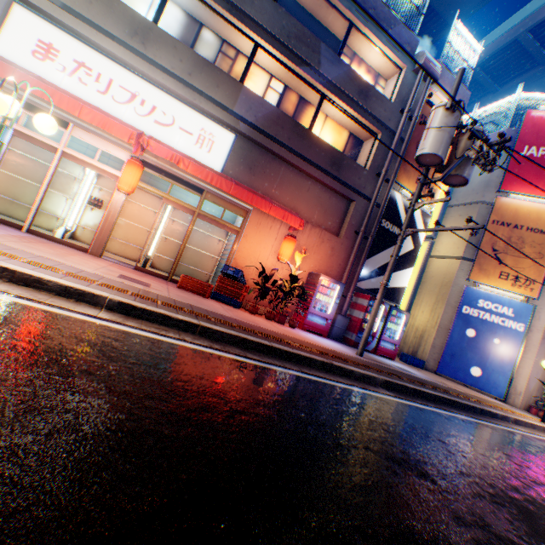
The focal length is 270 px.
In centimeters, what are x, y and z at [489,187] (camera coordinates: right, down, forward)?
(1079, -422, 1357)

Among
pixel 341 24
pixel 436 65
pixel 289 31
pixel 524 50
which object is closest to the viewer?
pixel 289 31

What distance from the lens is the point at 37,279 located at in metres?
3.57

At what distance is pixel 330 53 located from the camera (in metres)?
9.86

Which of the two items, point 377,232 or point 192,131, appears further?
point 377,232

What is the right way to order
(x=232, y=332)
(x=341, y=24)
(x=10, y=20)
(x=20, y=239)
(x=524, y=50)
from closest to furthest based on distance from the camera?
(x=232, y=332) → (x=20, y=239) → (x=10, y=20) → (x=341, y=24) → (x=524, y=50)

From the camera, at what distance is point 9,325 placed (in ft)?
8.03

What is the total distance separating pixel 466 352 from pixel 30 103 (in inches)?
704

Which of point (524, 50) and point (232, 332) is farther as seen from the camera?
point (524, 50)

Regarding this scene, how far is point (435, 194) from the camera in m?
12.1

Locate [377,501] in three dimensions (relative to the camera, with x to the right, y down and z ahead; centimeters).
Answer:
(76, 166, 197)

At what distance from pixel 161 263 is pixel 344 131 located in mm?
9224

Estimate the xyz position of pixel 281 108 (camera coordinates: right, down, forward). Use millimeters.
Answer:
(342, -6265, 10414)

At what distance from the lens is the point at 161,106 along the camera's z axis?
8.18 meters

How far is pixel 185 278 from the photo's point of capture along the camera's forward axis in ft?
25.8

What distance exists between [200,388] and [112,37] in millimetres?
9596

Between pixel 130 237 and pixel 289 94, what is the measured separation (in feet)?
26.3

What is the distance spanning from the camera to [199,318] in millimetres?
4789

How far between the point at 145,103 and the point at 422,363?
1486cm

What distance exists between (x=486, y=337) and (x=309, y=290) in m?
8.99

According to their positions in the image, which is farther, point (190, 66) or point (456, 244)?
point (456, 244)

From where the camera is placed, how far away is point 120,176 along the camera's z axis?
7.89m

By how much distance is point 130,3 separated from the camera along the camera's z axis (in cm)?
835
